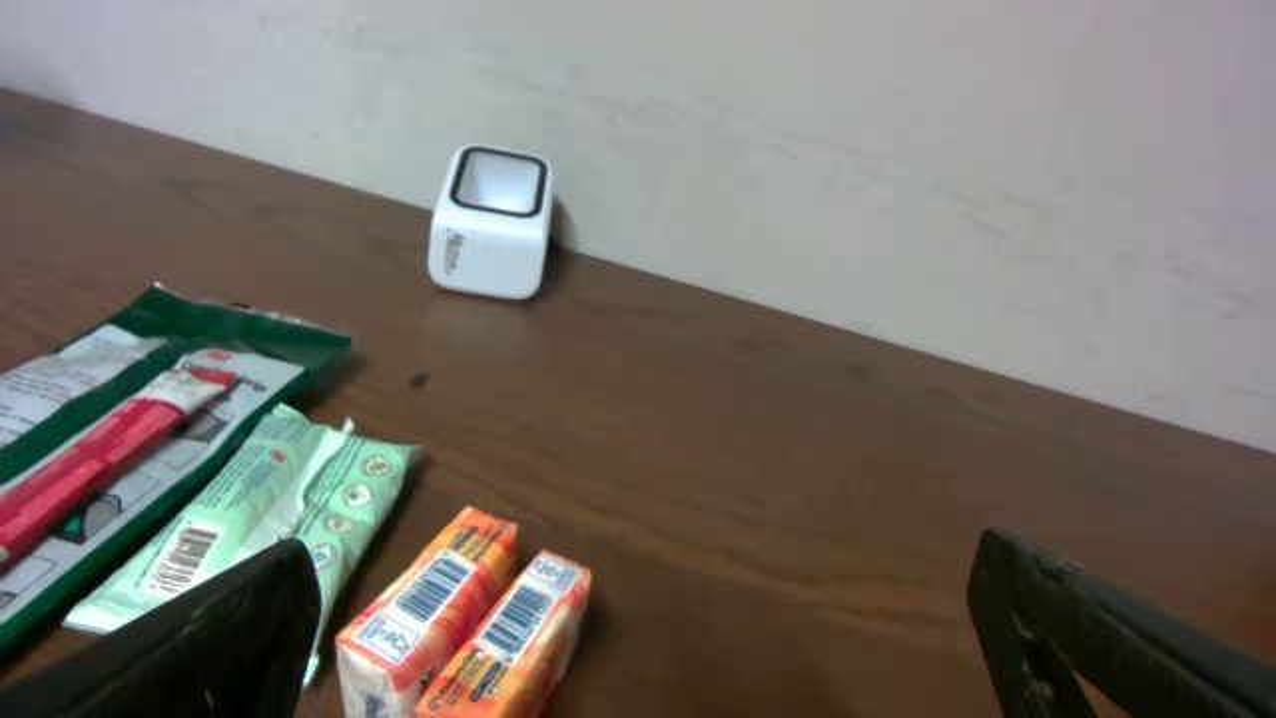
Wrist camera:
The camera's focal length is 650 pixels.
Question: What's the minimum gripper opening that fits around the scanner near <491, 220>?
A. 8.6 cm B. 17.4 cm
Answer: A. 8.6 cm

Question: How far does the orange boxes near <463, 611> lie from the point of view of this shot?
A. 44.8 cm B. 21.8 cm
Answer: B. 21.8 cm

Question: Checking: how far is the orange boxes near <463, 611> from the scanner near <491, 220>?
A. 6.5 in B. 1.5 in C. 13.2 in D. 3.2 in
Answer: C. 13.2 in

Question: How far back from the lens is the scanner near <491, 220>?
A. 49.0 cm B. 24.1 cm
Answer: A. 49.0 cm

